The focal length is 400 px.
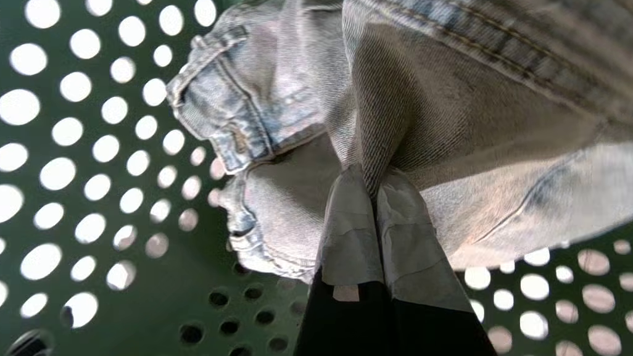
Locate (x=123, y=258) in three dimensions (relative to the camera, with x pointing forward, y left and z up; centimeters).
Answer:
(28.6, 13.6, -5.7)

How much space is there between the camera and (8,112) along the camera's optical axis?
0.217m

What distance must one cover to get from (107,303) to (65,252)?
46 mm

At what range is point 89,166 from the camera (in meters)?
0.260

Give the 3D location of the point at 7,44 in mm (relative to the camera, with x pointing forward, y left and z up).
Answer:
(206, 152, 66)

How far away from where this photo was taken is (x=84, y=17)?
0.232 meters

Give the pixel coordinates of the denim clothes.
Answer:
(497,123)

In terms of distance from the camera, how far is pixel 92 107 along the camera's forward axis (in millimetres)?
252

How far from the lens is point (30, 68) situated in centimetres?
21.9

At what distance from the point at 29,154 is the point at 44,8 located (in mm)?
78

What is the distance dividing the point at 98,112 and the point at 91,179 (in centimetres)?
4.3

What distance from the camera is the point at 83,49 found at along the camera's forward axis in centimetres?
23.8

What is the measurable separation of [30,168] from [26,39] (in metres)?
0.069

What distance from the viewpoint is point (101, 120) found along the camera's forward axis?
25.9cm

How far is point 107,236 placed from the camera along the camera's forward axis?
0.276 m
